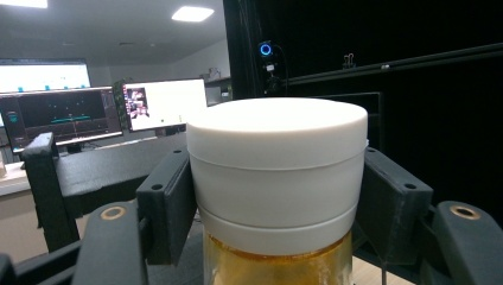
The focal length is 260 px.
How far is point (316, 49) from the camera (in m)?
1.117
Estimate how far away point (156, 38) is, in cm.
467.7
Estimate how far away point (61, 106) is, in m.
1.478
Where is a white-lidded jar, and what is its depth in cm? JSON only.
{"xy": [277, 147], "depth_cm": 5.9}
